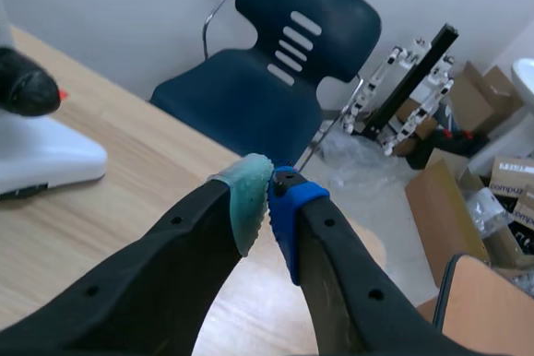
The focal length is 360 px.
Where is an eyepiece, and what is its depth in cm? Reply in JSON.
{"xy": [26, 81], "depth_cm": 31.7}
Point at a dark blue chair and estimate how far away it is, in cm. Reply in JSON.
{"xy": [274, 53], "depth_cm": 125.6}
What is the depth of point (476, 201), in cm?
171.6
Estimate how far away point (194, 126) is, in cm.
95.4
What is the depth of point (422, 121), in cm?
179.3
